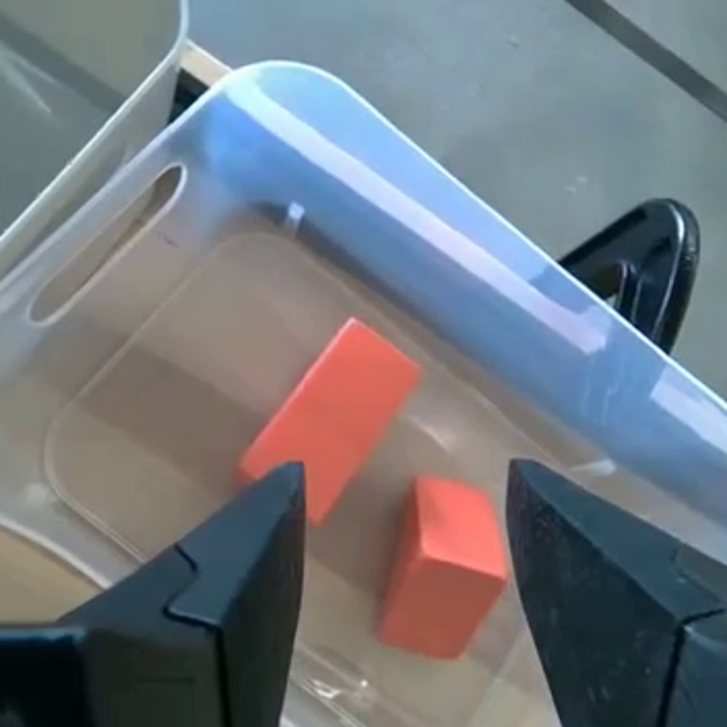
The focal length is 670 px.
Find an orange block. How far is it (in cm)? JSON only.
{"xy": [449, 575], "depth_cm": 20.5}
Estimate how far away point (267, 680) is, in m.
0.08
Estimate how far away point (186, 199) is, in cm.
24.1
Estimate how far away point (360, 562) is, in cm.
22.6
